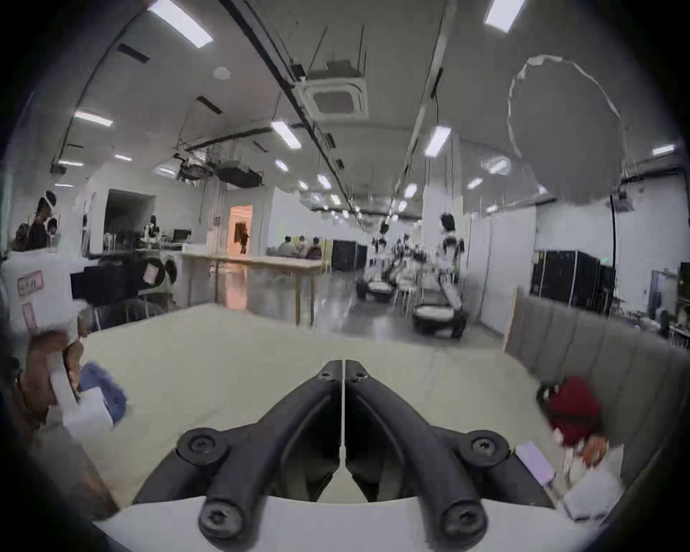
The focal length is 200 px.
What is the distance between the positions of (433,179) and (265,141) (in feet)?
21.274

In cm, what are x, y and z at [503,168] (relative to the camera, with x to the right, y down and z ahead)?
(605.4, -411.3, 552.8)

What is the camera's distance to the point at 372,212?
8.610 meters

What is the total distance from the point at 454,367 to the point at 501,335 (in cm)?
226.9

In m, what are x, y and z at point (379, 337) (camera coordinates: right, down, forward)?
(0.391, 0.706, 2.240)

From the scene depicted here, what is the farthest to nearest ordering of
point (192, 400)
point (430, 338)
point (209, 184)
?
point (209, 184), point (430, 338), point (192, 400)

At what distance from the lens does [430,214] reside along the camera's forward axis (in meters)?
5.502

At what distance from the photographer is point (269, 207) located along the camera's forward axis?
22.107ft

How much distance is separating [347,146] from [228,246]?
610.4cm

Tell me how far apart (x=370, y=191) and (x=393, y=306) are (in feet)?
21.324

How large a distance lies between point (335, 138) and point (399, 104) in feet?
9.586

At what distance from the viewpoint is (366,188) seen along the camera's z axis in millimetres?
8617

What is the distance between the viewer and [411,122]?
4781mm

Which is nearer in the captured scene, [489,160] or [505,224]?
[505,224]

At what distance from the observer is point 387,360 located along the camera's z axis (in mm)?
846

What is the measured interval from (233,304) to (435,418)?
3116mm

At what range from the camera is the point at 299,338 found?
98.4 cm

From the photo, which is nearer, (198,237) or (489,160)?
(489,160)

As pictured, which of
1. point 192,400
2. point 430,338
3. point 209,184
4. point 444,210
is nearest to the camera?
point 192,400

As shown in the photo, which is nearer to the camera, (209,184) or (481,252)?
(481,252)

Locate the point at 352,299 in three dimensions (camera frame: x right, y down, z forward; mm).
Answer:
(148, 466, 4112)

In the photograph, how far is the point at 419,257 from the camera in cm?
229.0

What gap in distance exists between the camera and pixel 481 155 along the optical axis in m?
5.404
